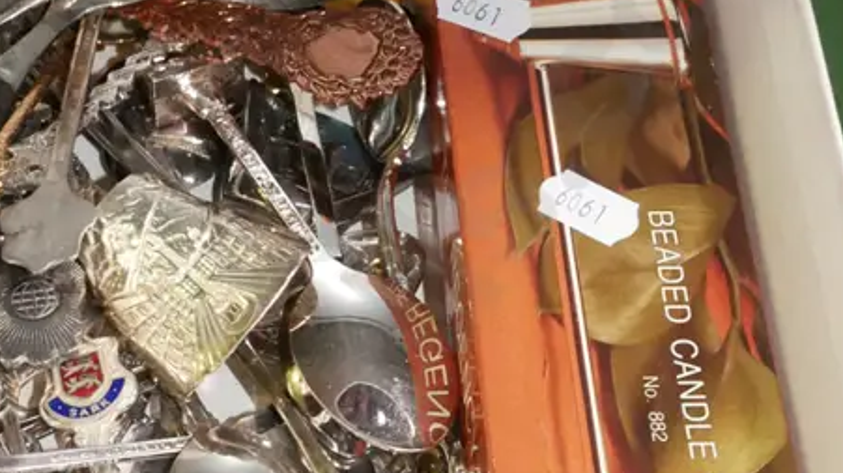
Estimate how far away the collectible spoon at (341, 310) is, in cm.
39.9
